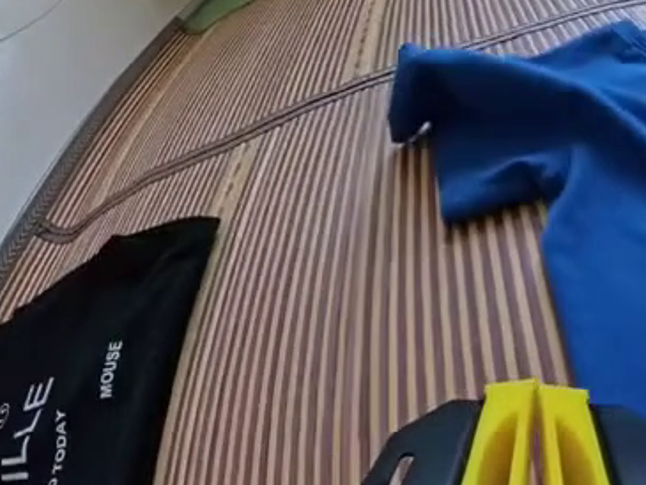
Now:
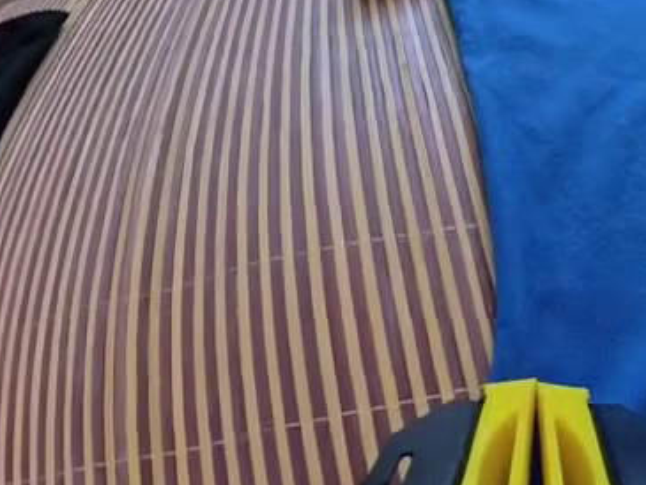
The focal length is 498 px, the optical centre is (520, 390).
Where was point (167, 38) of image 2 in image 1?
[335, 279]
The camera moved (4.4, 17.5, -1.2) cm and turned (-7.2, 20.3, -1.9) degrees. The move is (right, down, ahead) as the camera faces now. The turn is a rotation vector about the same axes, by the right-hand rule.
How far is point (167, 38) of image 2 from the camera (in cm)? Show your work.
Same point in image 1: (335, 279)
Lens distortion: too large to triangulate
Depth by eye: about 31.7 cm
